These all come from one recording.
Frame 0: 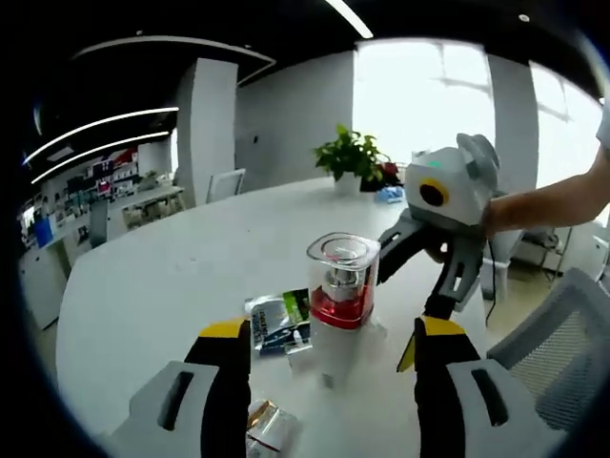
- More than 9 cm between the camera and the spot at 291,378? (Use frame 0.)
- yes
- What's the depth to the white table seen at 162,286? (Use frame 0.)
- 30.3 cm
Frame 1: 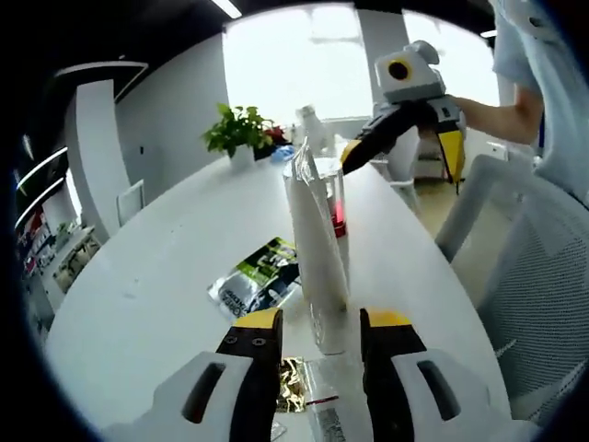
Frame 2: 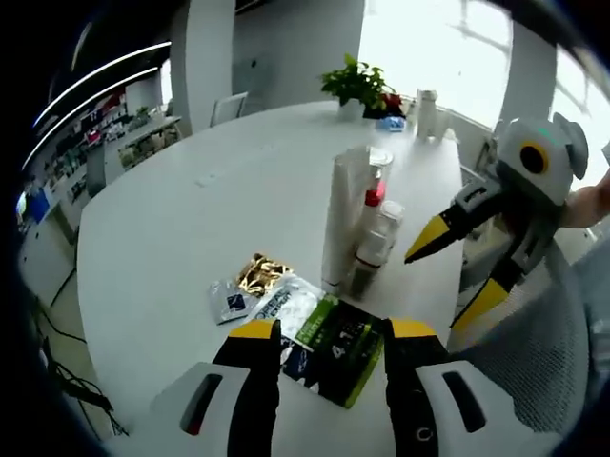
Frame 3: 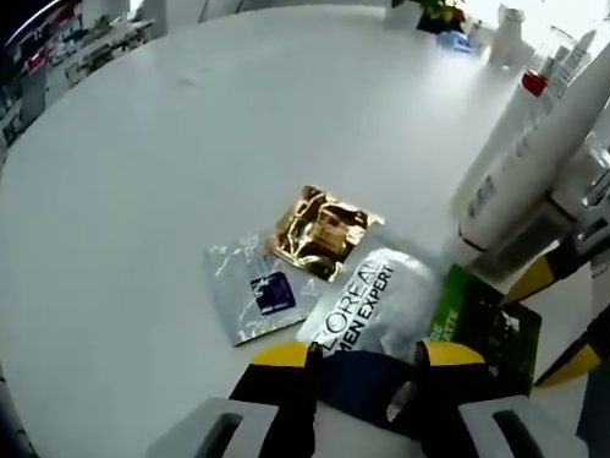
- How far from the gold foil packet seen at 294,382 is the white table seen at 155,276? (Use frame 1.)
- 34.0 cm
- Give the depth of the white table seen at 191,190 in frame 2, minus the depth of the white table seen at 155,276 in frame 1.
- 11.4 cm
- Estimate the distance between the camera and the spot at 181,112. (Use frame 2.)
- 170.0 cm
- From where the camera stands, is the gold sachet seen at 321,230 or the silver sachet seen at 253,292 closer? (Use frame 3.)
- the silver sachet
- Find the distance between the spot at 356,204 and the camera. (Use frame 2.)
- 15.9 cm
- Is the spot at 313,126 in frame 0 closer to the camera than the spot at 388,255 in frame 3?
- no
